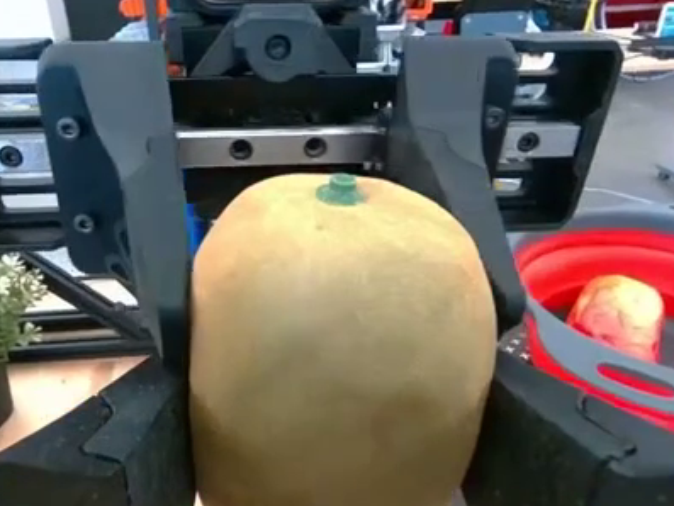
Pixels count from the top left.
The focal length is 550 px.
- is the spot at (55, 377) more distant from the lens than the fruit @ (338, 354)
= yes
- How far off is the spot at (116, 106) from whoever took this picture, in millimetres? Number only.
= 115
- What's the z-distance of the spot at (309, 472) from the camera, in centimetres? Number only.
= 7.3
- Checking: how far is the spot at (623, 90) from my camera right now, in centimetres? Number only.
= 461.6
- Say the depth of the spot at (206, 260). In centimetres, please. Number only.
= 7.8
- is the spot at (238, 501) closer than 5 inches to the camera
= yes
